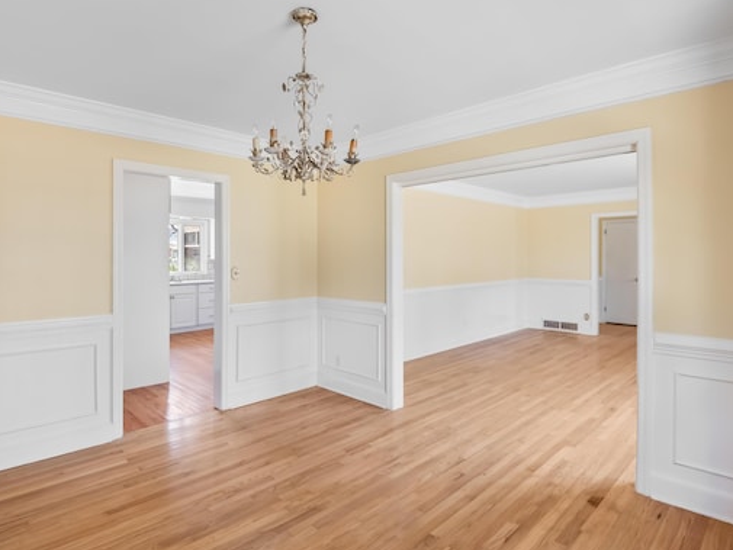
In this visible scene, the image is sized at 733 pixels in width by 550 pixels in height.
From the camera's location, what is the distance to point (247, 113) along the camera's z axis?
3.36 meters

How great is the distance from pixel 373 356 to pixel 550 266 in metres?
5.44

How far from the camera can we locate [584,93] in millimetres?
2823

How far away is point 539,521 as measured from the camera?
240 centimetres

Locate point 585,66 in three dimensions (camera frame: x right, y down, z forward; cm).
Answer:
(133, -128, 264)

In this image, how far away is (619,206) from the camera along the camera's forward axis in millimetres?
7593

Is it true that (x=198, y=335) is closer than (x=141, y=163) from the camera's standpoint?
No

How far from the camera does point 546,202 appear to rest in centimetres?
833

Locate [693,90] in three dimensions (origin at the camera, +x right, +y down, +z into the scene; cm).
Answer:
(185, -105, 249)

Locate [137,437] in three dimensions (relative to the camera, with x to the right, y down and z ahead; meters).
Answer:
(-1.85, 1.30, 3.35)

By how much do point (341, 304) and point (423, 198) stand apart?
96.0 inches

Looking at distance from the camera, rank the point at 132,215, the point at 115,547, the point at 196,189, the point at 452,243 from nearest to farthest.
1. the point at 115,547
2. the point at 132,215
3. the point at 452,243
4. the point at 196,189

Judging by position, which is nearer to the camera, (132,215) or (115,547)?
(115,547)

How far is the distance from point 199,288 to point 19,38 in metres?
6.36

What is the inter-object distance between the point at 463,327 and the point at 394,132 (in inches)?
155

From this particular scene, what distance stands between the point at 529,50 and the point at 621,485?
2.69 meters

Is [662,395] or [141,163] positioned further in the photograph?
[141,163]

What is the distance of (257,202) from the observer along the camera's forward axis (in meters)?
4.21

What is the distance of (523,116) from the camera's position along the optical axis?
310cm

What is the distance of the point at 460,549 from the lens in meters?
2.16

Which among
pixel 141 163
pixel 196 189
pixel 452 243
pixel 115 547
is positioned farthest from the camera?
pixel 196 189

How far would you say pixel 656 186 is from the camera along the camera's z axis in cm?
261

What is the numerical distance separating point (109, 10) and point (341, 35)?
1.12m
